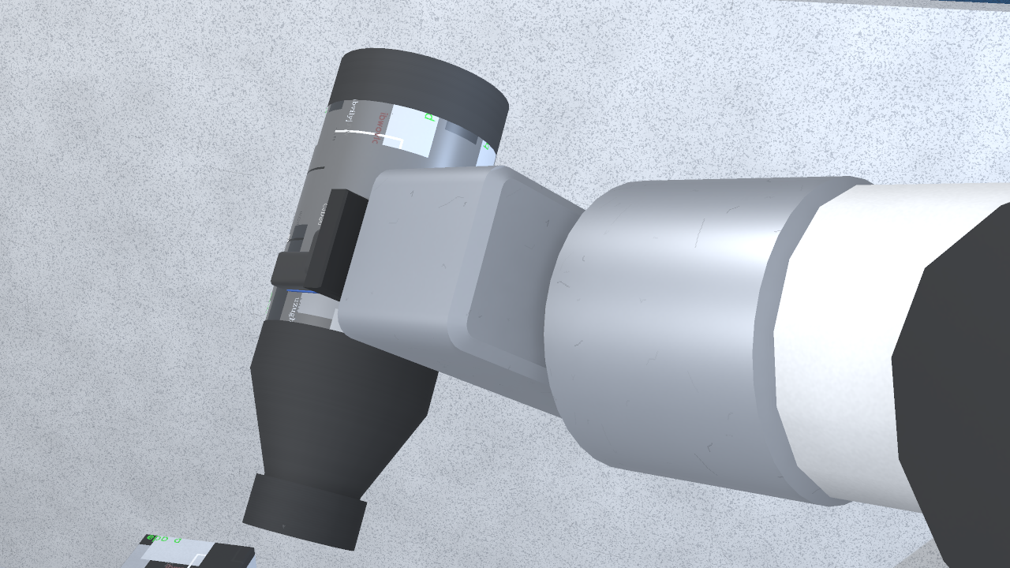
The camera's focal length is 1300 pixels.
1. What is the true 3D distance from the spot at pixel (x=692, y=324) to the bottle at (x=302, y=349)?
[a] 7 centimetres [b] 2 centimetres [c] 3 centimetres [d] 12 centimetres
d
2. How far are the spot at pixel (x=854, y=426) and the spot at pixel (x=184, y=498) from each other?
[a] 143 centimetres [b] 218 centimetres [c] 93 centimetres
c
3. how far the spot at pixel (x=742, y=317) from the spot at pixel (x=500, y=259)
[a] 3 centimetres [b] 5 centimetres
b
